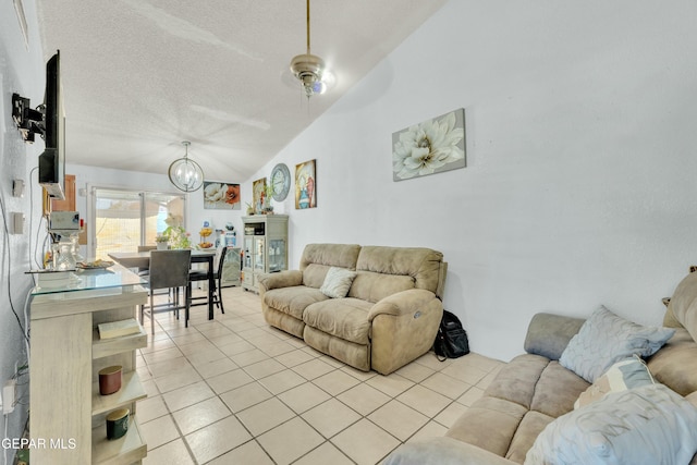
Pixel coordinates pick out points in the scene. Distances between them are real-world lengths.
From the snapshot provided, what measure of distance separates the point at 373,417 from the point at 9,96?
8.29 feet

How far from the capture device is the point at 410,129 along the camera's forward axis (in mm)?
3100

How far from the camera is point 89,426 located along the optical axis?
1173 mm

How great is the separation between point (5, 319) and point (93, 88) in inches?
118

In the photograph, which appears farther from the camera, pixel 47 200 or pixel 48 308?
pixel 47 200

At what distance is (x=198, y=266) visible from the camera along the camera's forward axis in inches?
247

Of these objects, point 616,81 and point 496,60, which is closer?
point 616,81

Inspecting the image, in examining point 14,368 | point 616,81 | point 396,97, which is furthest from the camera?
point 396,97

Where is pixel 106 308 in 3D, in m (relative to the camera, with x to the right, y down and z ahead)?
(-1.05, 0.33, 1.23)

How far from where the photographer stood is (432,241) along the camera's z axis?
296cm

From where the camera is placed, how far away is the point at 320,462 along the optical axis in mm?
1463

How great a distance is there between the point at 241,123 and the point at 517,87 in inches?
138

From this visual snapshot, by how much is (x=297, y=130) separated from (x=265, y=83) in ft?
3.88

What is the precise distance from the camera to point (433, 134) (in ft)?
9.56

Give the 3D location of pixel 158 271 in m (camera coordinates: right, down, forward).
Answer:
(-2.22, 0.46, 3.32)

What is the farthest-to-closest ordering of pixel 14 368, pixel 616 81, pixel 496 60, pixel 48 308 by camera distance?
pixel 496 60, pixel 616 81, pixel 14 368, pixel 48 308

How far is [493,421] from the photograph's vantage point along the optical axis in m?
1.18

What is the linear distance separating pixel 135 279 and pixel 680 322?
277 cm

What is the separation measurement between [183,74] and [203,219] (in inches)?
145

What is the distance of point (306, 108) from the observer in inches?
161

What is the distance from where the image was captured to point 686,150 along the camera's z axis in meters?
1.68

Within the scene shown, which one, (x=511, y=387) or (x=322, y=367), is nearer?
(x=511, y=387)

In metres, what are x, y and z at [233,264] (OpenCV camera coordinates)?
(-2.34, 0.64, 5.80)
